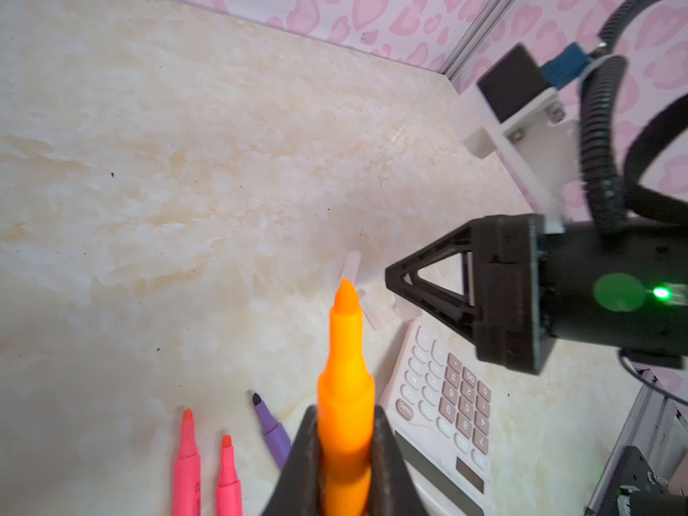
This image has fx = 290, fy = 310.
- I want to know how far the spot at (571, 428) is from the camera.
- Depth: 0.370 metres.
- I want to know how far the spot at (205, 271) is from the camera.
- Depth: 0.241 metres.
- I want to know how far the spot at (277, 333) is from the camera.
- Depth: 0.248 metres.
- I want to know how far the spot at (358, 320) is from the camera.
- Depth: 0.077 metres.
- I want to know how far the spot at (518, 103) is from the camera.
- Depth: 0.144 metres.
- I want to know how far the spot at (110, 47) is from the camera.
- Depth: 0.292 metres.
